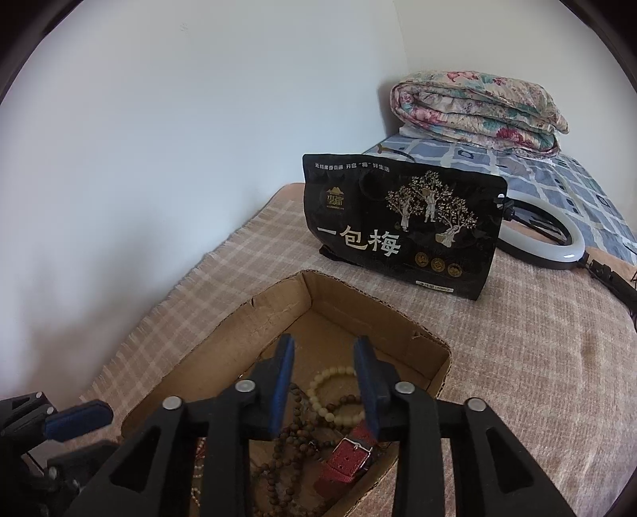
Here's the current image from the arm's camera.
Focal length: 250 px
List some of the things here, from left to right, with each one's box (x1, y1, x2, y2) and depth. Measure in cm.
cardboard box: [122, 271, 451, 517]; 26.4 cm
black snack bag: [303, 154, 507, 300]; 22.9 cm
red leather strap: [314, 421, 377, 499]; 11.3 cm

